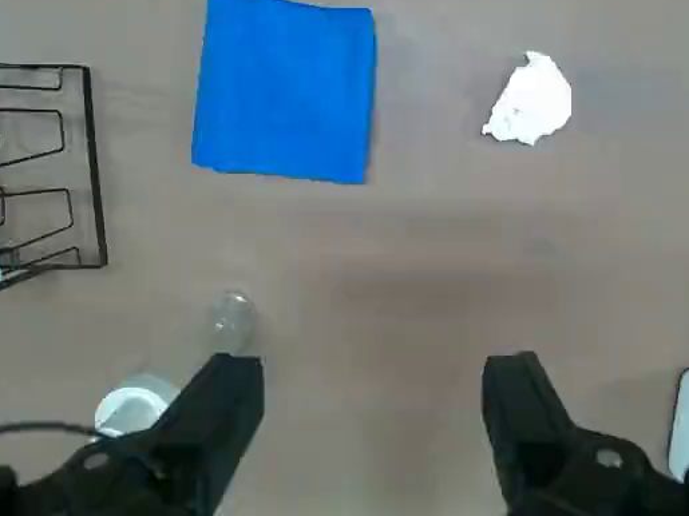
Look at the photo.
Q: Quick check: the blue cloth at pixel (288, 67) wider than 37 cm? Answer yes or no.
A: No
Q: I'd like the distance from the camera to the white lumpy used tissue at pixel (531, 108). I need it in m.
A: 0.545 m
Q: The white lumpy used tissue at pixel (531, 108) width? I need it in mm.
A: 74 mm
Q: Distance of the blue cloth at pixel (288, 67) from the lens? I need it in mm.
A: 535 mm
